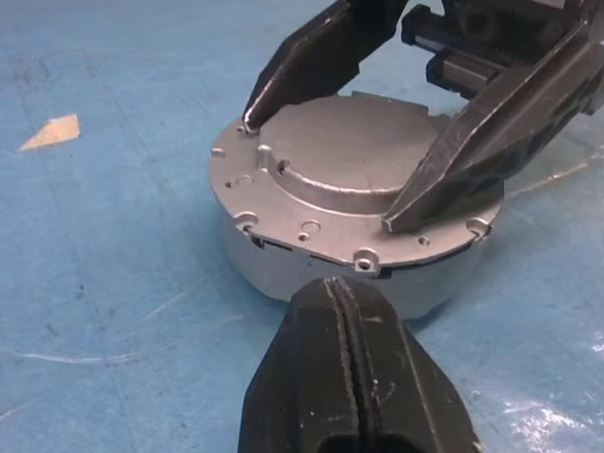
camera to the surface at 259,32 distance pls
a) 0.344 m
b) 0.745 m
a
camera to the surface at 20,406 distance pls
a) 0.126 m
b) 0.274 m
a
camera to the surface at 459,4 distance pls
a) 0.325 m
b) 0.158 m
b
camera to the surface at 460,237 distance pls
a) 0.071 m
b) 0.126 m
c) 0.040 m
b
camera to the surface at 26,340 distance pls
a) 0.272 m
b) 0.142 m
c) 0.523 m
b
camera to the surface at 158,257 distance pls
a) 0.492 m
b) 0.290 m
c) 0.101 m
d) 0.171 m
d
